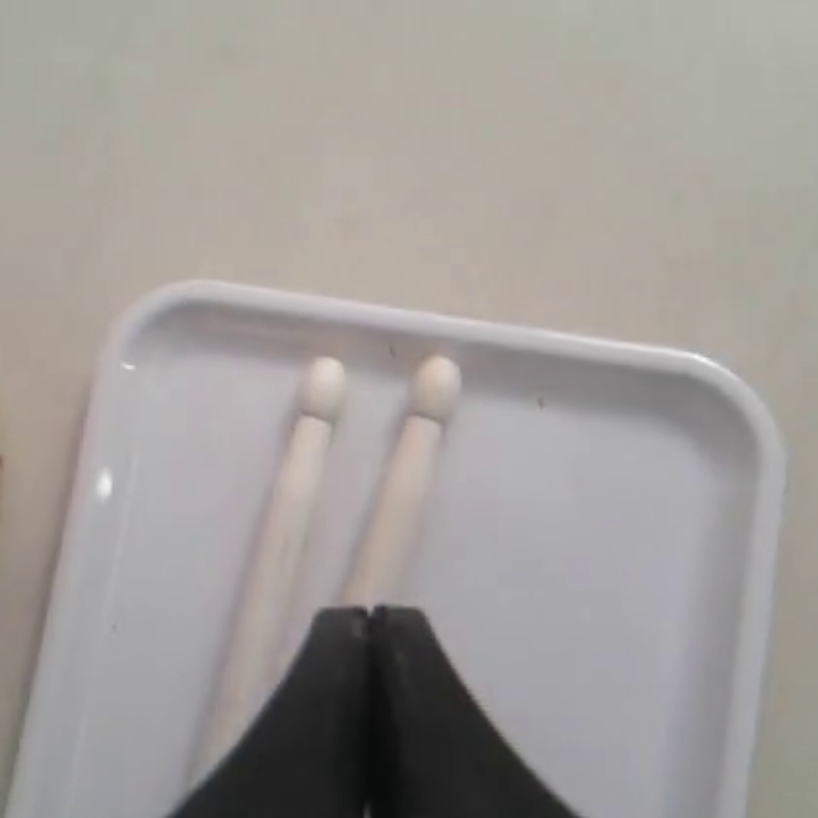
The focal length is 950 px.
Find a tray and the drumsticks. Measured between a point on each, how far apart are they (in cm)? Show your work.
Tray: at (624, 546), depth ≈ 26.6 cm
Drumsticks: at (414, 455), depth ≈ 27.6 cm
Difference across the image ≈ 6.3 cm
Depth difference = 27.6 − 26.6 = 1.0 cm
Distance = √(difference across the image² + depth difference²) = √(6.3² + 1.0²) = 6.4 cm
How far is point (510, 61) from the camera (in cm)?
28.4
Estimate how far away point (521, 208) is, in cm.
28.0
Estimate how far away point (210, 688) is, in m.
0.277
